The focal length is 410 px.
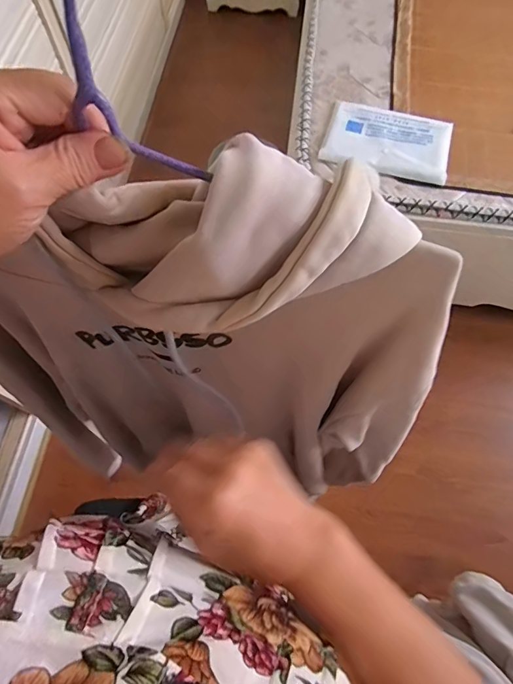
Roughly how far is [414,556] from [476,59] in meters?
1.466

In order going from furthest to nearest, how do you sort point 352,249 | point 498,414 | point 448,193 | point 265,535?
1. point 498,414
2. point 448,193
3. point 265,535
4. point 352,249

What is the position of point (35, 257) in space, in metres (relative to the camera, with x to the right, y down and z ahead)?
(-0.155, -0.059, 0.285)

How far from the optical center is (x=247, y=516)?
0.802ft

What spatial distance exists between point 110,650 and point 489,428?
1369 mm

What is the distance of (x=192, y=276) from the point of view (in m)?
0.223

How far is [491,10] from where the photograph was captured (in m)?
1.343

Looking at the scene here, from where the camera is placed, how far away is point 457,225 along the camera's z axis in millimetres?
1037

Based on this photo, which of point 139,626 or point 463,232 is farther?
point 463,232

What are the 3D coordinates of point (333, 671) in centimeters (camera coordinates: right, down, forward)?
(4.3, 18.4, 22.9)

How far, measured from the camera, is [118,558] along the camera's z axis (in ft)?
0.772

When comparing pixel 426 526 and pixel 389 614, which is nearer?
pixel 389 614

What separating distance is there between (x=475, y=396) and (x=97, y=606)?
136.3 cm

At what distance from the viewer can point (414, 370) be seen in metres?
0.344

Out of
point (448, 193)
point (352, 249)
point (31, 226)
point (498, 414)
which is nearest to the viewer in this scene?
point (31, 226)

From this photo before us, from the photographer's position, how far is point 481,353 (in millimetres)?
1344

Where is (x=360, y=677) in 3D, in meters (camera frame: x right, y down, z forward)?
(0.063, 0.203, 0.248)

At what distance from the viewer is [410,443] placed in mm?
1243

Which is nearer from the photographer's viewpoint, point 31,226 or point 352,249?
point 31,226

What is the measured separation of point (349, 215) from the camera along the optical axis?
207 mm

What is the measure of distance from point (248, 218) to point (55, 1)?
1.300m

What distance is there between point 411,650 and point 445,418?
1.159 m

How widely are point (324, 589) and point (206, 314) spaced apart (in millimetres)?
183
